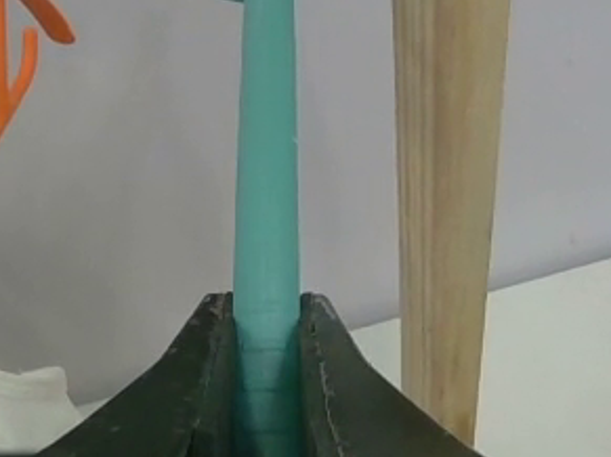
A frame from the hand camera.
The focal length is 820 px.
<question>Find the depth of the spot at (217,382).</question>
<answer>10.3 cm</answer>
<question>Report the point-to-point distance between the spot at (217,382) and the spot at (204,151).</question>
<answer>52.2 cm</answer>
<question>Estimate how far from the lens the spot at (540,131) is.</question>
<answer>69.4 cm</answer>
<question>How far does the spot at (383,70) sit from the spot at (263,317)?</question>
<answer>50.6 cm</answer>
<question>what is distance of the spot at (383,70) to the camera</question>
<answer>61.1 cm</answer>
